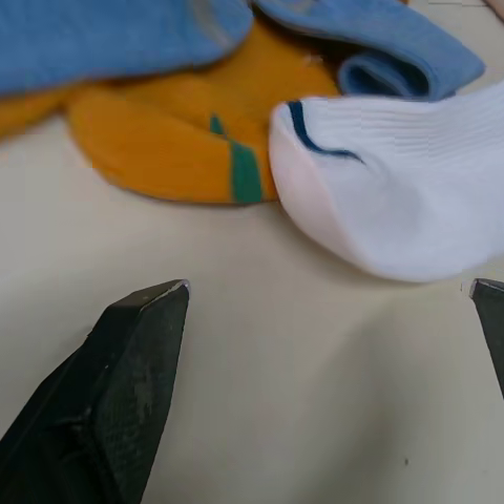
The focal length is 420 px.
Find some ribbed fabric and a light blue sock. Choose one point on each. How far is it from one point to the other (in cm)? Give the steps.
Ribbed fabric: pixel (435, 191), depth ≈ 15.2 cm
Light blue sock: pixel (414, 60), depth ≈ 16.3 cm
Gap across the image ≈ 5.4 cm
Depth gap = 16.3 − 15.2 = 1.1 cm
Distance = √(gap across the image² + depth gap²) = √(5.4² + 1.1²) = 5.5 cm
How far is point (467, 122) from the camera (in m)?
0.165
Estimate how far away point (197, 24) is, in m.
0.151
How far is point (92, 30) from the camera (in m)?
0.128
